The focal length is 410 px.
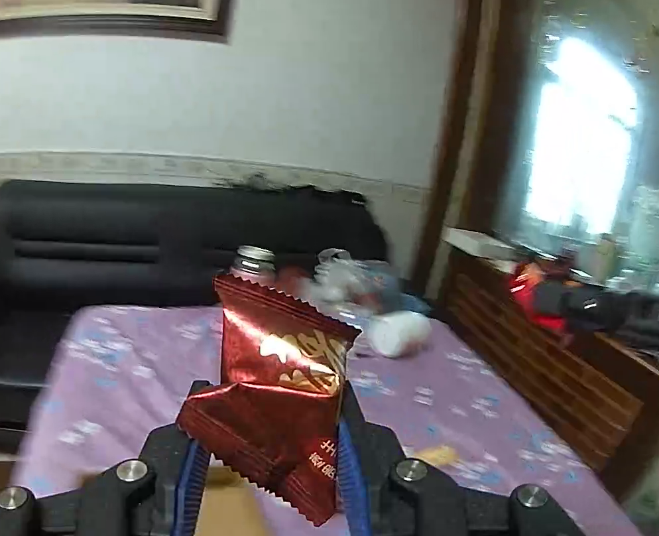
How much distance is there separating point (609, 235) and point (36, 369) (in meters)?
2.013

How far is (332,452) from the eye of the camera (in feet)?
0.330

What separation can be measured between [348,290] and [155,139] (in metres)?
1.072

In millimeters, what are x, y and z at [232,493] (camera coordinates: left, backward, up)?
(114, -443, -282)

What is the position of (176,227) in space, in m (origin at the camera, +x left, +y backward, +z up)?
(0.611, -1.551, 0.168)

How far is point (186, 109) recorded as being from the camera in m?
1.647

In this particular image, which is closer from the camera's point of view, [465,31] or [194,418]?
[194,418]

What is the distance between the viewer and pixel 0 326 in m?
1.117

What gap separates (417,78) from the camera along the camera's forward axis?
199.5 cm

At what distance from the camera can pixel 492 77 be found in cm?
161.9

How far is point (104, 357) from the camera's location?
0.620 m

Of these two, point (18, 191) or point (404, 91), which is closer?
point (18, 191)

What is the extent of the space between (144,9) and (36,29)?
0.506 meters

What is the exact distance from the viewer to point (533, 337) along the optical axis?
1.295 m

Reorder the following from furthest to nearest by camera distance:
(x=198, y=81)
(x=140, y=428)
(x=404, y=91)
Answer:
(x=404, y=91)
(x=198, y=81)
(x=140, y=428)

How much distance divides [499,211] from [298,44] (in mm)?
1217

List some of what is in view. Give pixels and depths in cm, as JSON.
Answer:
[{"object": "wooden rail", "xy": [541, 371], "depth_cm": 123.9}, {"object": "black sofa", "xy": [144, 265], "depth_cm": 148.8}]

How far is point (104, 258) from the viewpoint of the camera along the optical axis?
1.446m
